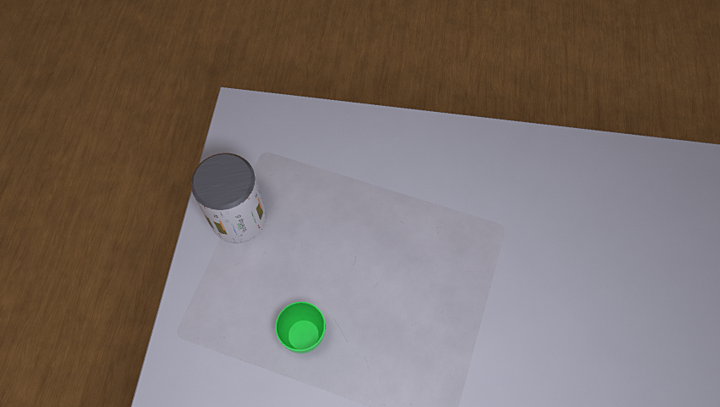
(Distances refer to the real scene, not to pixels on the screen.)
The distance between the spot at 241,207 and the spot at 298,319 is 0.154 m.
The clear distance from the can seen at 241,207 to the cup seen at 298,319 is 0.115 m.
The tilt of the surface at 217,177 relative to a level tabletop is 0 degrees.
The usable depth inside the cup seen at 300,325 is 0.046 m.
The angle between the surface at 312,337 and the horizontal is 0 degrees.
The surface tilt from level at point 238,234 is 90 degrees.
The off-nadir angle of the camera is 25 degrees.
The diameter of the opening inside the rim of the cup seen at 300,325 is 0.054 m.
